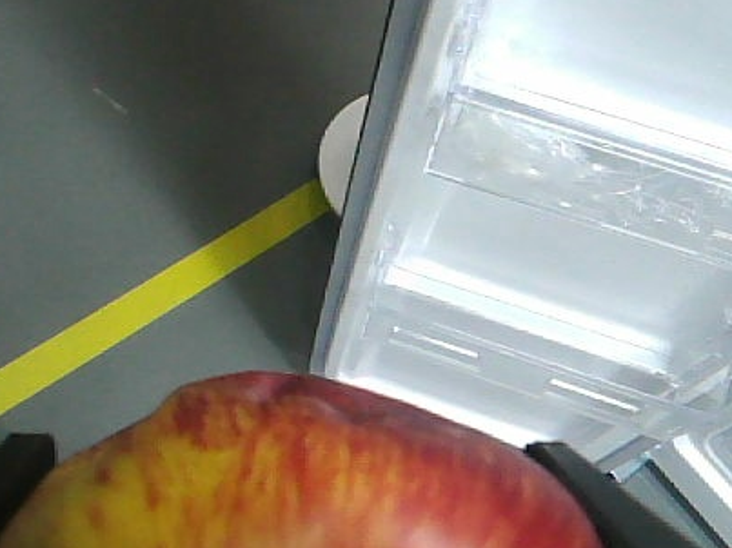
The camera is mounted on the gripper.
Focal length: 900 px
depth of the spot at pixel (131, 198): 1237 mm
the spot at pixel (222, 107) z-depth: 1322 mm
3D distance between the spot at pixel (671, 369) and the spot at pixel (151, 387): 638 mm
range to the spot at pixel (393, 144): 576 mm
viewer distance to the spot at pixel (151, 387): 1121 mm
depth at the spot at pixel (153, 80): 1329 mm
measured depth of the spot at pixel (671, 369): 758 mm
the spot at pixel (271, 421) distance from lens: 91 mm
